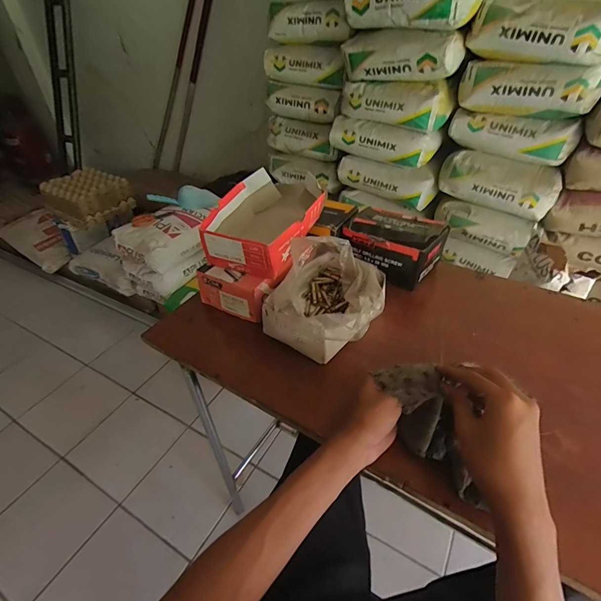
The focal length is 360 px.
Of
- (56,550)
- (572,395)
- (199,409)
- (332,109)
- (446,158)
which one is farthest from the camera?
(332,109)

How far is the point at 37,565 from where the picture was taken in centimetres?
94.2

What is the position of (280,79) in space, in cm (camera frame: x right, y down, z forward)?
(-7.5, -82.9, 133.6)

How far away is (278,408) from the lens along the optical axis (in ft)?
1.69

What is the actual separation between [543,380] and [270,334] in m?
0.41

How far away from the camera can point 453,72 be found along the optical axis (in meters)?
1.04

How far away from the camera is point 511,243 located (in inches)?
46.43

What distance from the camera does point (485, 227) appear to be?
118.6cm

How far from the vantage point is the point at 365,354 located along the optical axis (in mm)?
572

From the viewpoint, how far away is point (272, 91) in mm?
1385

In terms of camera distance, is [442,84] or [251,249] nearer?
[251,249]

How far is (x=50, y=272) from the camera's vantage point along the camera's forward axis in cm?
177.8

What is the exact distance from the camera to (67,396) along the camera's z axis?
4.468 feet

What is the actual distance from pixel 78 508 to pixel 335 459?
40.73 inches

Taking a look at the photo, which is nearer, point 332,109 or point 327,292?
point 327,292

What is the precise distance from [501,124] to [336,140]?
0.51 meters

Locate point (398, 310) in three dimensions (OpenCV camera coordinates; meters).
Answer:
(0.177, 0.017, 0.643)

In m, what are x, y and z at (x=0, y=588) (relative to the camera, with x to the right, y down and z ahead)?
(-0.766, 0.734, 0.909)

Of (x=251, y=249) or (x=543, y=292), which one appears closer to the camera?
(x=251, y=249)

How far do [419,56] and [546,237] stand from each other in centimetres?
67.9

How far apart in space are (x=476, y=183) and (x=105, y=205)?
1.58m

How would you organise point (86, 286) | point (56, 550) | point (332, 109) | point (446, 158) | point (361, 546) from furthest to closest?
point (86, 286)
point (332, 109)
point (446, 158)
point (56, 550)
point (361, 546)

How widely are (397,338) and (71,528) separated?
1.07 metres
